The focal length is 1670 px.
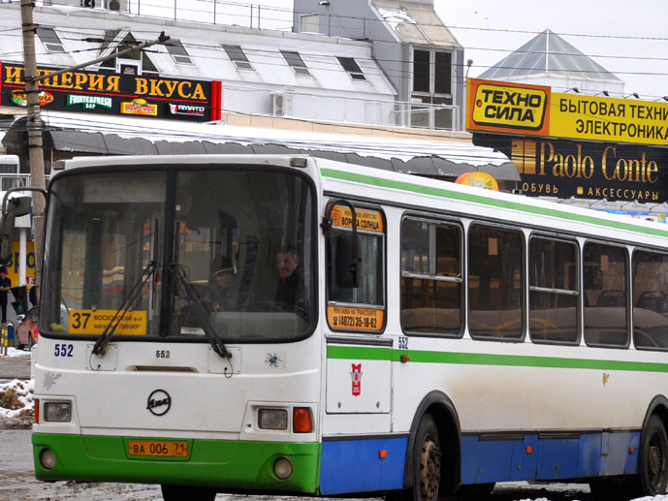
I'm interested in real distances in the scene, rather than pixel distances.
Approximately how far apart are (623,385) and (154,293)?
6084 mm

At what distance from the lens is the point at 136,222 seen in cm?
1195

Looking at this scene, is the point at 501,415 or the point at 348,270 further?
the point at 501,415

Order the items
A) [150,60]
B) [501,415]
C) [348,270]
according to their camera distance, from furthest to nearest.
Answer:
[150,60]
[501,415]
[348,270]

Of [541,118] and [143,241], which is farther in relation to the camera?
[541,118]

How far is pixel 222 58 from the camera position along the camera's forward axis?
72.5 meters

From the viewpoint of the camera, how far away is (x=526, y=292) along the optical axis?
14473mm

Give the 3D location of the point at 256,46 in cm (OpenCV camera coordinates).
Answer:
(-348, -913, 7485)

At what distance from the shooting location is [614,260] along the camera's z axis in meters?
16.0

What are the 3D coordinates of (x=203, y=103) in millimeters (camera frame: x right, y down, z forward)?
(-4809, -5418, 61414)

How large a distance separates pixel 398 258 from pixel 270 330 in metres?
1.61

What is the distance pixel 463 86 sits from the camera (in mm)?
79677

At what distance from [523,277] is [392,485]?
2890 mm

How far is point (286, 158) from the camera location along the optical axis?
11695 millimetres

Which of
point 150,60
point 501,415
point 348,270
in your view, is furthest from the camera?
point 150,60

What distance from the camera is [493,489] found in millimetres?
17250

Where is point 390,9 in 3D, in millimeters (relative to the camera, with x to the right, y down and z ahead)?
(2694, -11569, 79800)

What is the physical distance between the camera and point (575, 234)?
50.5 feet

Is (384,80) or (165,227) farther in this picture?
(384,80)

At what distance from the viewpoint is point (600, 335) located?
15.8m

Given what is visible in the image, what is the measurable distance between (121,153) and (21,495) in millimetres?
38436

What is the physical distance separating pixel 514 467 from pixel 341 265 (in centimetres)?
353

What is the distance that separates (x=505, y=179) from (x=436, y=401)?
172 feet
